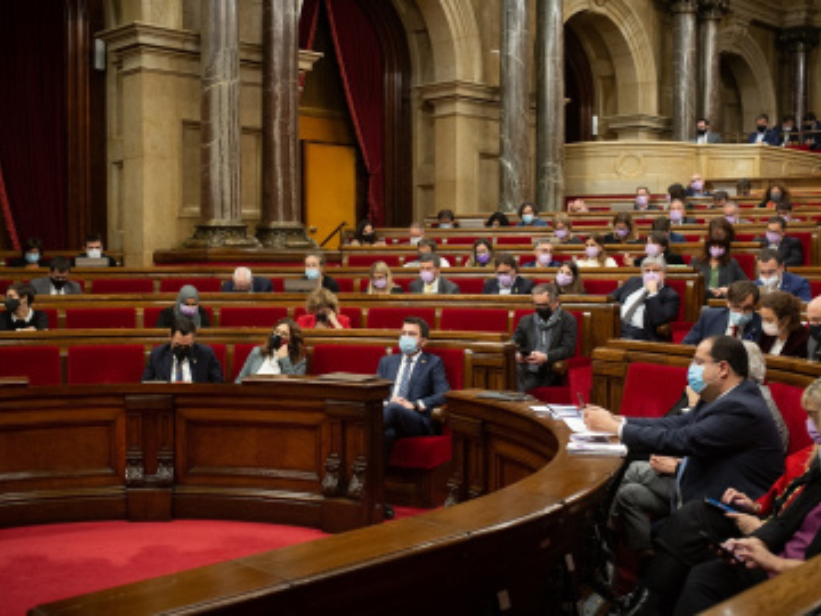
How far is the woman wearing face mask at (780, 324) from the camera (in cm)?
486.3
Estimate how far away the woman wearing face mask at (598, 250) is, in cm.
869.1
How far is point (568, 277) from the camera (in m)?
7.531
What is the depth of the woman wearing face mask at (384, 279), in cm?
805.5
